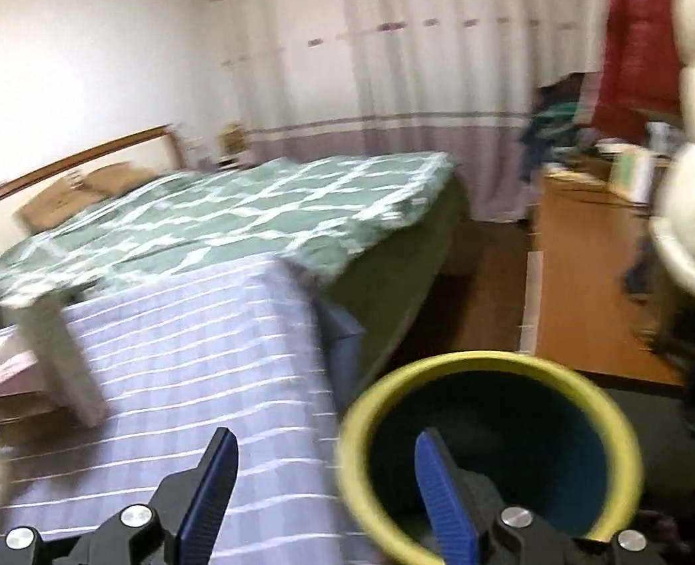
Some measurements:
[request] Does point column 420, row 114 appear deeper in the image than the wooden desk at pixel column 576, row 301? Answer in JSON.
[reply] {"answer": true}
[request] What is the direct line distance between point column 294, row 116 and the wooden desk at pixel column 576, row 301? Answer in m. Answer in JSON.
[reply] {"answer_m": 2.95}
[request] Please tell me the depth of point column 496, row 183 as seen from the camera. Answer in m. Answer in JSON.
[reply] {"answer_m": 2.70}
